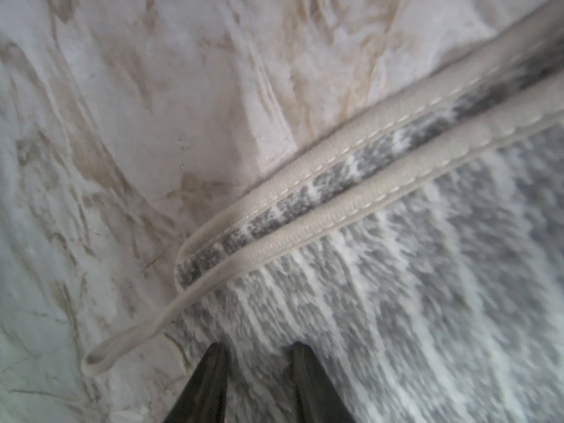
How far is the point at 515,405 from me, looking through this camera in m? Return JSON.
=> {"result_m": 0.080}
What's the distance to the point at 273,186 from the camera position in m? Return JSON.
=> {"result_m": 0.078}
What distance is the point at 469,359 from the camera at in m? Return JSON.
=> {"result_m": 0.079}
